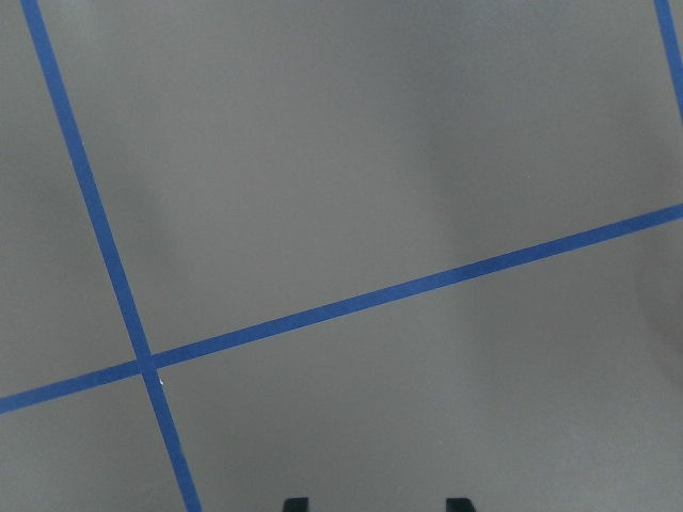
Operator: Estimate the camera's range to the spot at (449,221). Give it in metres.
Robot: 0.337 m.
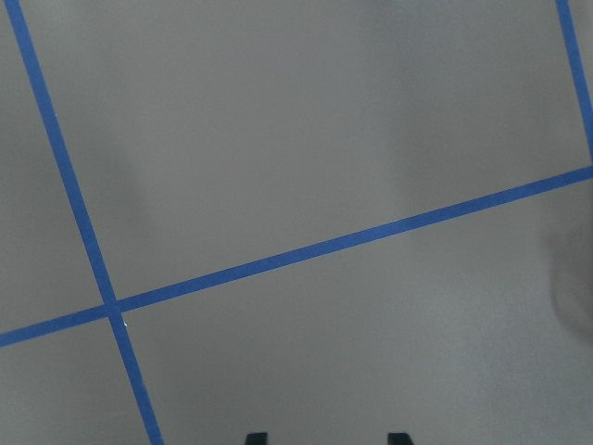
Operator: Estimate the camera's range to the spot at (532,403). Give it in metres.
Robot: 0.361 m.
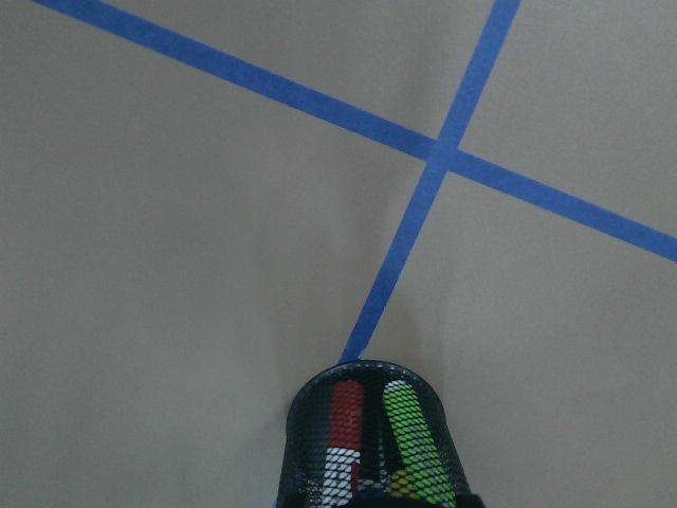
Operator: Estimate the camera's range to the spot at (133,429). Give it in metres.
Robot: 0.252 m.
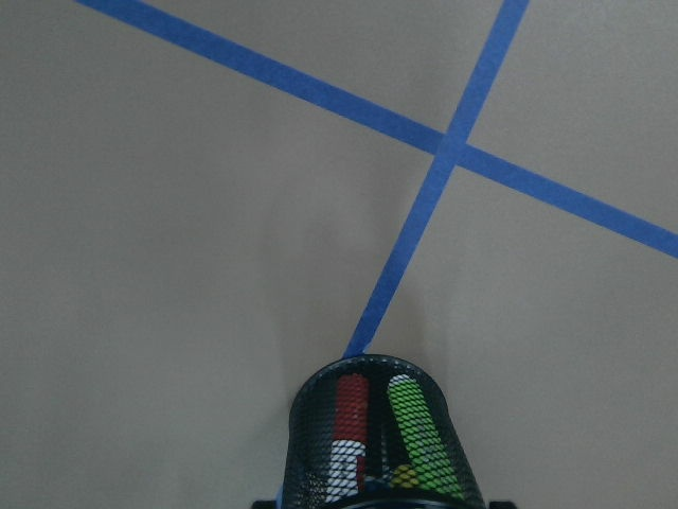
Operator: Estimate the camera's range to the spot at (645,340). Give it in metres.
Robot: 0.243 m.
